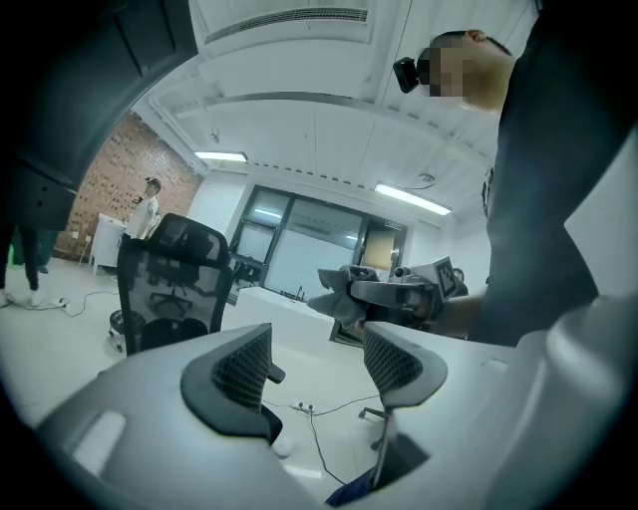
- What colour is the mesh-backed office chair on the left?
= The mesh-backed office chair is black.
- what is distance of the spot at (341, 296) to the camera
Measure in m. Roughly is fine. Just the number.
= 0.2
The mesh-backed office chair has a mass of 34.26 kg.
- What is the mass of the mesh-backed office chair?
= 34.26 kg
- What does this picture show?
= A wide-angle view past two gripper jaws shows a bright room with an office chair, a brick wall, windows and several people, one of them standing close on the right.
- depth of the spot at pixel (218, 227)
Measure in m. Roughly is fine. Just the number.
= 2.8
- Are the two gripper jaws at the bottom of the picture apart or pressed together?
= They are apart.
